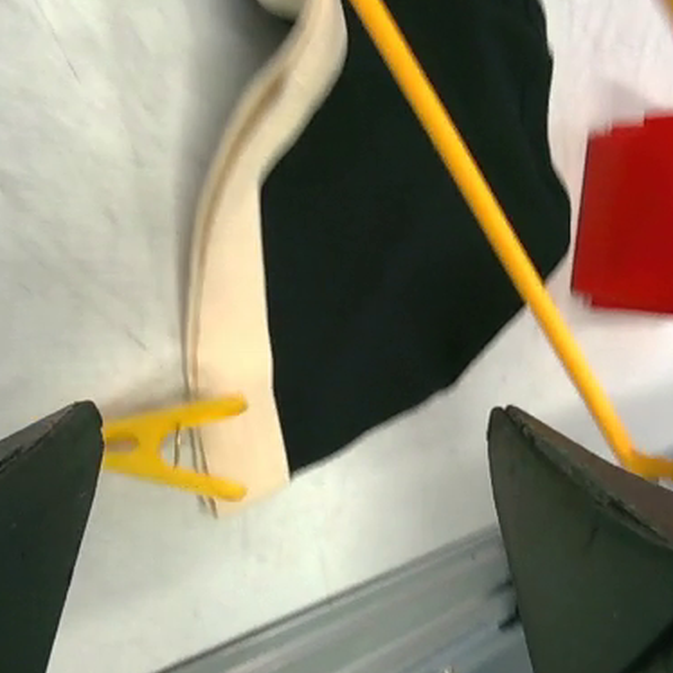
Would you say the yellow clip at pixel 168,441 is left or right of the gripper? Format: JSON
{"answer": "left"}
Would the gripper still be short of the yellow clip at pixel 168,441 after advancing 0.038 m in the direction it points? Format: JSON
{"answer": true}
